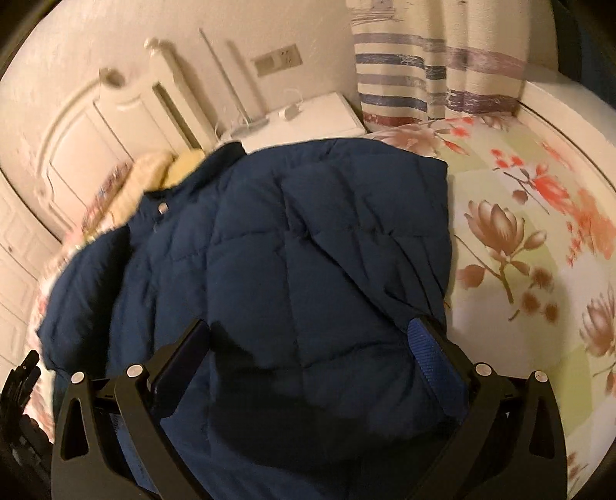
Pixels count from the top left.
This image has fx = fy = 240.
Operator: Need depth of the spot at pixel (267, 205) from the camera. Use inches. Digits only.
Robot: 5.8
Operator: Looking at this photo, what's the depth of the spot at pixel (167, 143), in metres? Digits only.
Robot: 0.812
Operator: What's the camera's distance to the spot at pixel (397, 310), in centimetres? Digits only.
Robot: 10.2
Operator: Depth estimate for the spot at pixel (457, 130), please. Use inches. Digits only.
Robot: 7.8
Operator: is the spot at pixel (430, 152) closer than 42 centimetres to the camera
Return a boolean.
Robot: true
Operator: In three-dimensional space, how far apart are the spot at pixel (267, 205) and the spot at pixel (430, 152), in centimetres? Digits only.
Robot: 16.3
